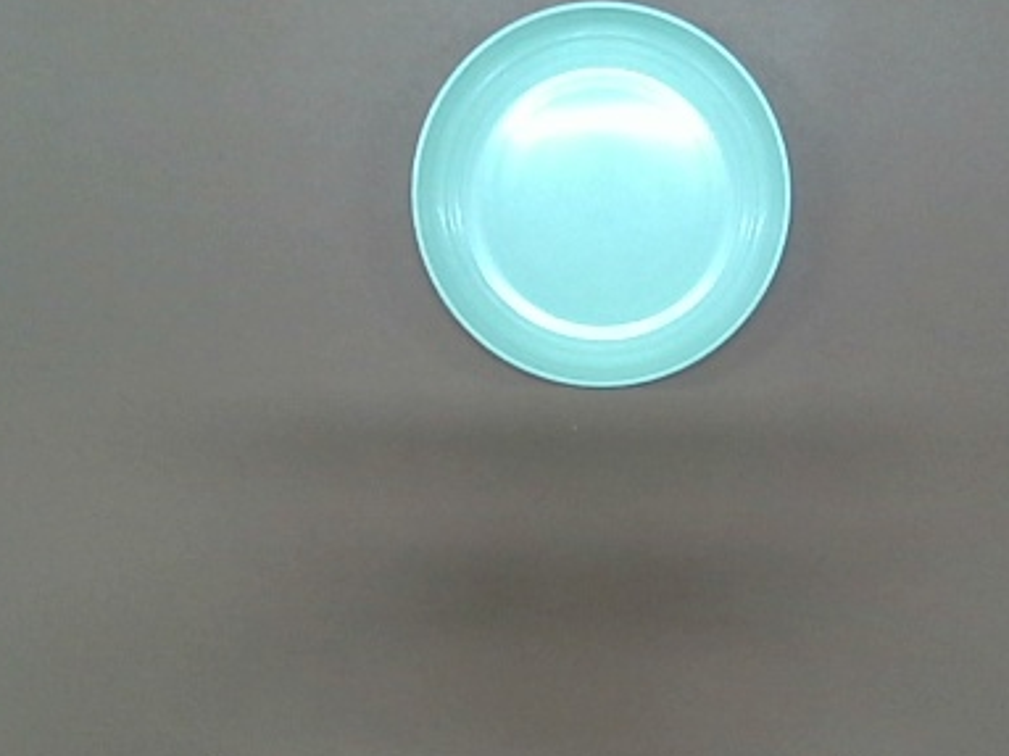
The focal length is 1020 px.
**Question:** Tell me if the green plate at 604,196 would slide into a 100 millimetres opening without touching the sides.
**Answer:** no

